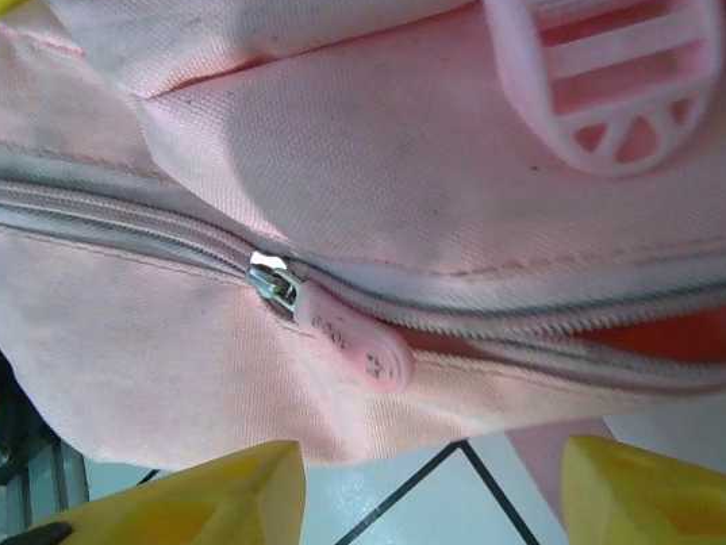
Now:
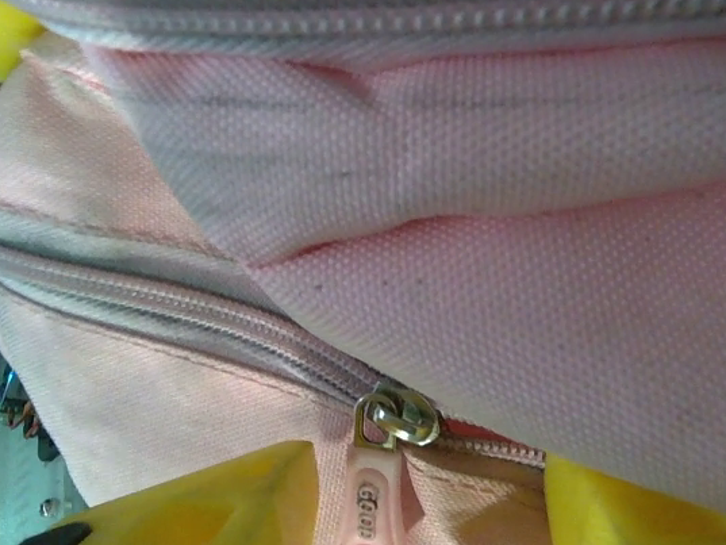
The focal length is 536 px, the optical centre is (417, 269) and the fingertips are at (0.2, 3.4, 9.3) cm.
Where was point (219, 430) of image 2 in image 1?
[144, 312]
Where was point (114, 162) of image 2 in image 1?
[66, 104]
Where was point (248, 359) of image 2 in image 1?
[164, 253]
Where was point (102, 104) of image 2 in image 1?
[54, 61]
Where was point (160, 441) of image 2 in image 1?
[97, 326]
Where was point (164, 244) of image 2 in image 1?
[102, 166]
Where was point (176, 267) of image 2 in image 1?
[111, 184]
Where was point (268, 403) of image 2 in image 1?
[180, 285]
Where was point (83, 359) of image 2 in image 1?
[37, 265]
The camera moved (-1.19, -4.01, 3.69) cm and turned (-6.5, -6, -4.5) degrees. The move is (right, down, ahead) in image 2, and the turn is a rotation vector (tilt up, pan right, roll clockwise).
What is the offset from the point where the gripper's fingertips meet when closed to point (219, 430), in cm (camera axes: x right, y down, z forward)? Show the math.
Match in image 1: (144, 312)
Lens distortion: small
Corrected for the turn = (144, 312) rotated by (6.5, 6, 4.5) degrees = (211, 232)
Disparity in y = 232 - 430 = -198 px
Pixels from centre = 232 - 269 = -37 px
Depth = (focal length · move down - pixels from centre · move ahead) / disparity = (536 · (-4.01) - (-37) · 3.69) / (-198) = (-2149.36 - (-136.53)) / (-198) = -2012.83 / (-198) = 10.2 cm
Right of the camera = (x - centre x) · depth / focal length = (219 - 417) · 10.2 / 536 = -3.8 cm
Down from the camera = (y - centre y) · depth / focal length = (430 - 269) · 10.2 / 536 = 3.1 cm
Offset = (right, down, depth) - fingertips = (-3.8, 3.1, 10.2) - (0.2, 3.4, 9.3) = (-4.0, -0.3, 0.9) cm
Is that point where the fingertips would close? maybe
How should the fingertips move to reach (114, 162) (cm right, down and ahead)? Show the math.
Match in image 1: (66, 104)
Lens distortion: small
Corrected for the turn = (66, 104) rotated by (6.5, 6, 4.5) degrees = (144, 22)
Disparity in y = 22 - 162 = -140 px
Pixels from centre = 22 - 269 = -247 px
Depth = (focal length · move down - pixels from centre · move ahead) / disparity = (536 · (-4.01) - (-247) · 3.69) / (-140) = (-2149.36 - (-911.43)) / (-140) = -1237.93 / (-140) = 8.8 cm
Right of the camera = (x - centre x) · depth / focal length = (114 - 417) · 8.8 / 536 = -5.0 cm
Down from the camera = (y - centre y) · depth / focal length = (162 - 269) · 8.8 / 536 = -1.8 cm
Offset = (right, down, depth) - fingertips = (-5.0, -1.8, 8.8) - (0.2, 3.4, 9.3) = (-5.2, -5.2, -0.5) cm
Is that point where the fingertips would close? no
